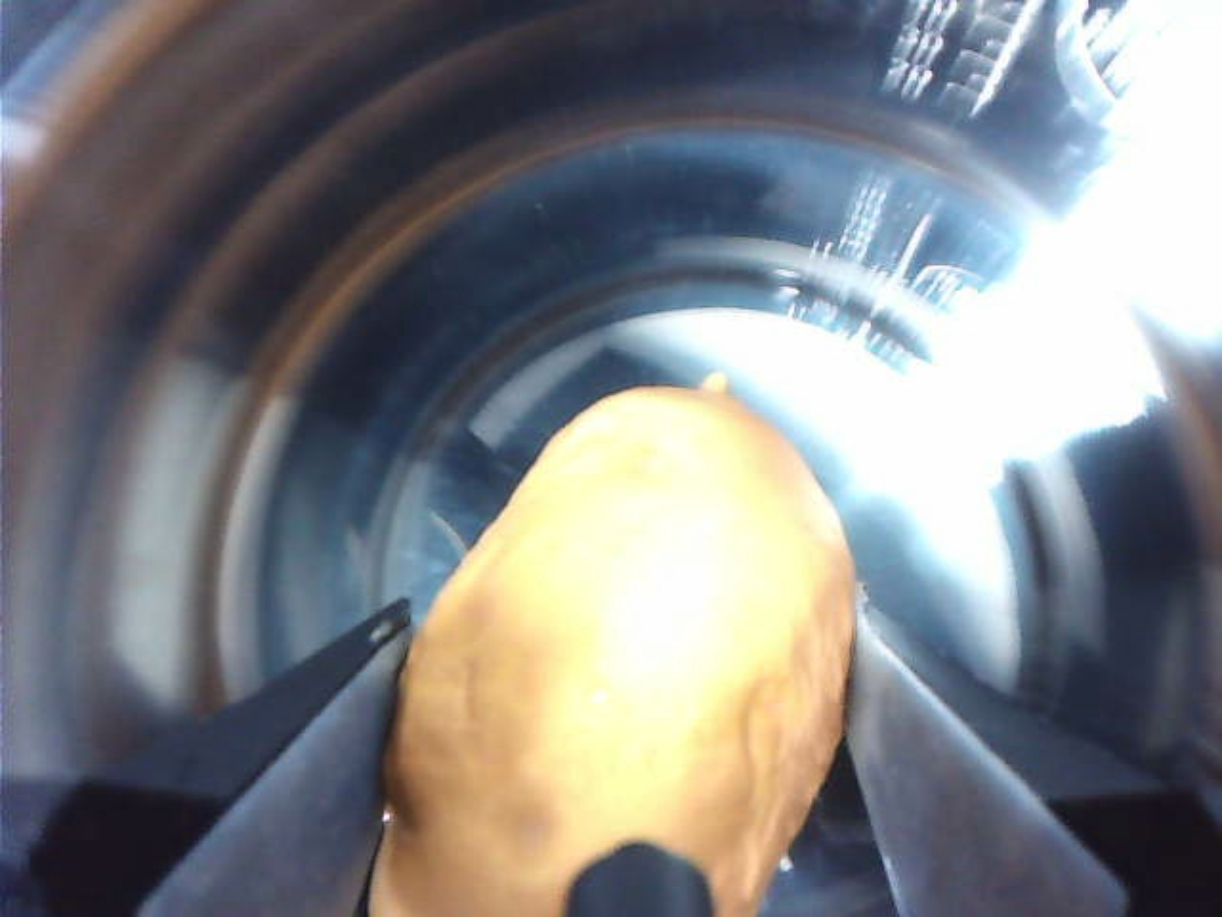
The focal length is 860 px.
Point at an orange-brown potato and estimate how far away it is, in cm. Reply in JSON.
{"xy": [632, 648], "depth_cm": 9.4}
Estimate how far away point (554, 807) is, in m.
0.088
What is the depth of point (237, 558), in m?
0.160
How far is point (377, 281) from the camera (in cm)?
16.2
